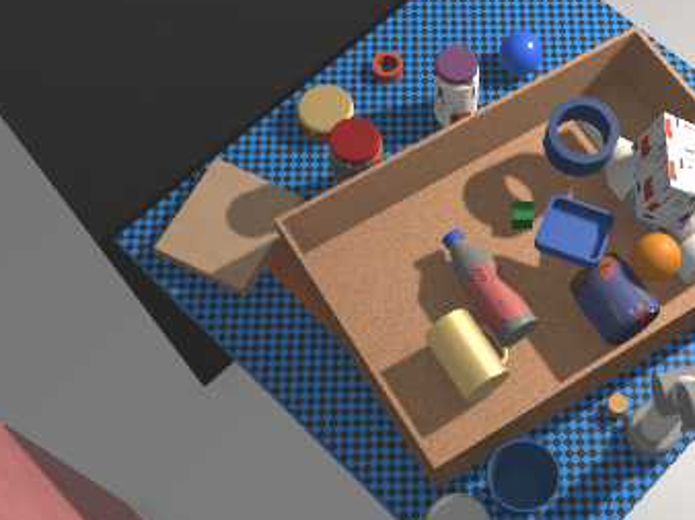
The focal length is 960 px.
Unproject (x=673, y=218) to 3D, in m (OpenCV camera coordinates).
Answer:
(0.437, -0.057, 1.252)

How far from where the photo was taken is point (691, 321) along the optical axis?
1.258m

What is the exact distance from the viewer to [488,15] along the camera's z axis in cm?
156.7

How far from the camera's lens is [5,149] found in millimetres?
2583

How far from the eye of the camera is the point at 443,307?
1.347m

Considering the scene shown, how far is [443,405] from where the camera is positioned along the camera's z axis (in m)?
1.283

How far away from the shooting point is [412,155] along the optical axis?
1.335 meters

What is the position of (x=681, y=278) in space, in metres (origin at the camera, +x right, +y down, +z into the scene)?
(0.479, 0.025, 1.331)

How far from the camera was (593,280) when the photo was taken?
1253mm

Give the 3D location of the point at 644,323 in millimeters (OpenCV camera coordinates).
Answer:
(403, 85, 1263)

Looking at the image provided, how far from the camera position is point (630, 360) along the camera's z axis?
1244 mm

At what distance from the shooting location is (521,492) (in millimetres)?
1221
